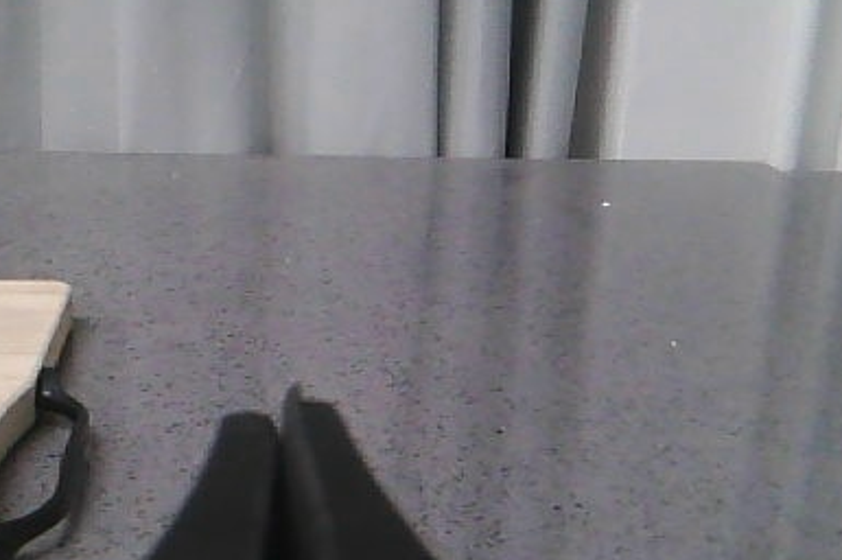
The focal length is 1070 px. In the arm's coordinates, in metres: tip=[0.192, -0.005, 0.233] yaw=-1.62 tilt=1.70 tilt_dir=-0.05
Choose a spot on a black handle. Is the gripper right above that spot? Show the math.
Black handle: pixel (33, 475)
Spot straight below the gripper: below the image
Offset right in the image ~ -0.081 m
Offset up in the image ~ 0.209 m
Image right, in the arm's axes = (cos(yaw), sin(yaw)) = (cos(-1.62), sin(-1.62)) = (-0.049, -0.999)
Image up, in the arm's axes = (-sin(yaw), cos(yaw)) = (0.999, -0.049)
Move = offset right * image right + offset up * image up = -0.081 * (-0.049, -0.999) + 0.209 * (0.999, -0.049) = (0.213, 0.071) m
Target = tip + move = (0.192, -0.005) + (0.213, 0.071) = (0.405, 0.066) m
Distance to move = sqrt(0.213**2 + 0.071**2) = 0.225 m
Lined up (within 0.02 m)? 0.225 >= 0.02, so no
